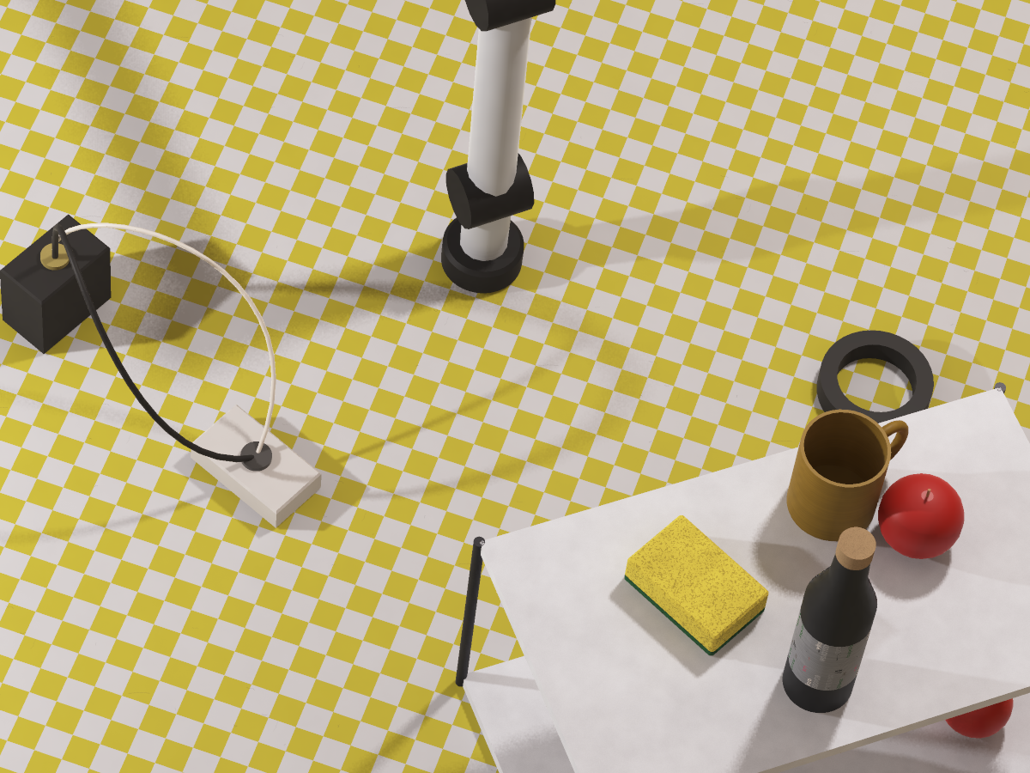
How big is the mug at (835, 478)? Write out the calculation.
True size ≈ 11.4 cm
Edges: (812, 535), (863, 414)
Apparent size = √((863 − 812)² + (535 − 414)²) = 131 px
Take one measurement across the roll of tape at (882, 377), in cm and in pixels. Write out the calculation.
True size ≈ 10.7 cm
Edges: (821, 364), (932, 388)
Apparent size = √((932 − 821)² + (388 − 364)²) = 114 px
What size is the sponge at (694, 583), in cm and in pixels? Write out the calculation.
True size ≈ 10.9 cm
Edges: (648, 541), (744, 628)
Apparent size = √((744 − 648)² + (628 − 541)²) = 130 px
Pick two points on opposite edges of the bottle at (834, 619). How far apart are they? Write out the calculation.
True size ≈ 6.0 cm
Edges: (799, 609), (870, 629)
Apparent size = √((870 − 799)² + (629 − 609)²) = 74 px
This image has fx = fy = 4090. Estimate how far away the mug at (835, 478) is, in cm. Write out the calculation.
Distance from the camera = focal length × true size ÷ apparent size = 4090 × 11.4 ÷ 131 = 355.9 cm
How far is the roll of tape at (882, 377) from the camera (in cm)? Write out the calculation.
Distance from the camera = focal length × true size ÷ apparent size = 4090 × 10.7 ÷ 114 = 383.9 cm
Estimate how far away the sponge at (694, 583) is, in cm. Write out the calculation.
Distance from the camera = focal length × true size ÷ apparent size = 4090 × 10.9 ÷ 130 = 342.9 cm
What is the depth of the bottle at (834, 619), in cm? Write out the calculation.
Distance from the camera = focal length × true size ÷ apparent size = 4090 × 6.0 ÷ 74 = 331.6 cm
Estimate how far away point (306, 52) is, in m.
4.070
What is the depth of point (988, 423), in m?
3.594
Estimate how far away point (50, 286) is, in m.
3.794
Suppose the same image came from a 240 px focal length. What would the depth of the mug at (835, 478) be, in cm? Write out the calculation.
Distance from the camera = focal length × true size ÷ apparent size = 240 × 11.4 ÷ 131 = 20.9 cm
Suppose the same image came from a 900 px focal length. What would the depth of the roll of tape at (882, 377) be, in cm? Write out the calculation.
Distance from the camera = focal length × true size ÷ apparent size = 900 × 10.7 ÷ 114 = 84.5 cm
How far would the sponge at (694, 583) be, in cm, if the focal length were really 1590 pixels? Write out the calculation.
Distance from the camera = focal length × true size ÷ apparent size = 1590 × 10.9 ÷ 130 = 133.3 cm
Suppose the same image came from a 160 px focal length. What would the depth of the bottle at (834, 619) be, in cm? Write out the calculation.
Distance from the camera = focal length × true size ÷ apparent size = 160 × 6.0 ÷ 74 = 13.0 cm
